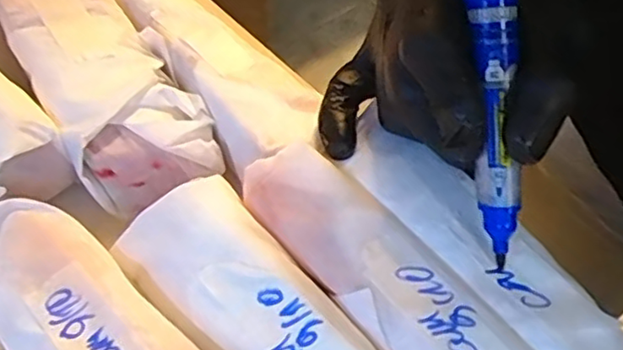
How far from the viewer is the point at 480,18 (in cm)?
22.8

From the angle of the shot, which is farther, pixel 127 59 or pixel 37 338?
pixel 127 59

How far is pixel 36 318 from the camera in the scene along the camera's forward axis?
233 millimetres

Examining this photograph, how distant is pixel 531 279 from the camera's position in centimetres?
25.3

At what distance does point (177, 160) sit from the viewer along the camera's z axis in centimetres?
29.1

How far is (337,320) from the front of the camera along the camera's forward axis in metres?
0.228

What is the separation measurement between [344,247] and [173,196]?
7.2cm

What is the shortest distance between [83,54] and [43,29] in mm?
31

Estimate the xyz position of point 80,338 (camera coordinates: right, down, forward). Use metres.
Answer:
(-0.082, 0.057, 0.226)

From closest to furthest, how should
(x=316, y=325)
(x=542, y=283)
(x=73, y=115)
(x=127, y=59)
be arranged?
(x=316, y=325)
(x=542, y=283)
(x=73, y=115)
(x=127, y=59)

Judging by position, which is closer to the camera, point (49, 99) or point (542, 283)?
point (542, 283)

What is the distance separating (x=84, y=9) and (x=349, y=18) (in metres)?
1.494

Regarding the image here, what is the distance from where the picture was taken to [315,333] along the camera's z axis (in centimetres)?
22.5

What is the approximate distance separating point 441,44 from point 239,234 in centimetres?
10.4

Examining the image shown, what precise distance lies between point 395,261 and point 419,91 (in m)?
0.066

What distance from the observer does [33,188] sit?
292 mm

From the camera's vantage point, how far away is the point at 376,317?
0.233 metres

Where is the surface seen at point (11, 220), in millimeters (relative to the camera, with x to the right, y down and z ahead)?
(-127, 19, 263)

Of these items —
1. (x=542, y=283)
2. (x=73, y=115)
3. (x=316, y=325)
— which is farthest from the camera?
(x=73, y=115)

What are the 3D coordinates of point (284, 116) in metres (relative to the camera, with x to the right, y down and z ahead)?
(-0.013, -0.028, 0.294)

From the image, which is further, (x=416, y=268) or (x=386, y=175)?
(x=386, y=175)

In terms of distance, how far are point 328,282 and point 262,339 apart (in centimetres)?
3.3

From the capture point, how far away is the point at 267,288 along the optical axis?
0.236 metres
